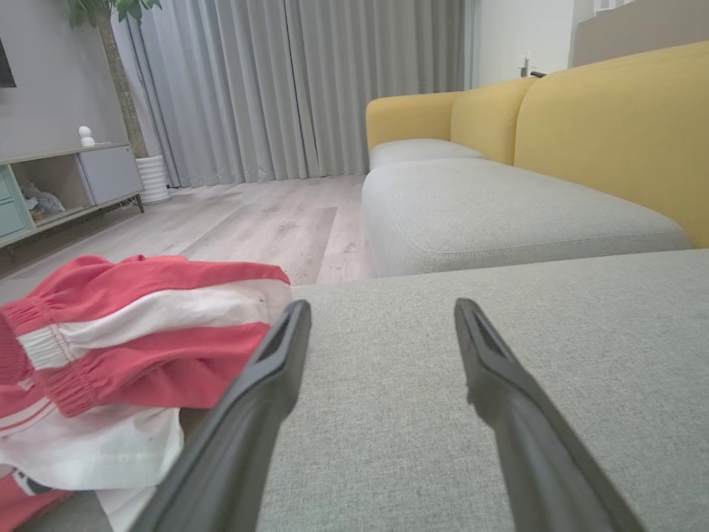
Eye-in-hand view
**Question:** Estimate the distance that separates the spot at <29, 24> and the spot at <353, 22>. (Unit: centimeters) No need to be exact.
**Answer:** I'd say 230 centimeters.

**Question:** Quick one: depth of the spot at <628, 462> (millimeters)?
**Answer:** 175 millimeters, roughly.

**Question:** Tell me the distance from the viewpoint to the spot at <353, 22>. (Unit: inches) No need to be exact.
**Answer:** 127 inches or so.

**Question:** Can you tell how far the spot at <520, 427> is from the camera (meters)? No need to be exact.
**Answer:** Around 0.07 meters.

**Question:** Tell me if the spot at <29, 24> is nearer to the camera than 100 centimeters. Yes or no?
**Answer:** No.

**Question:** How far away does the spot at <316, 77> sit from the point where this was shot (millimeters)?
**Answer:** Somewhere near 3399 millimeters.

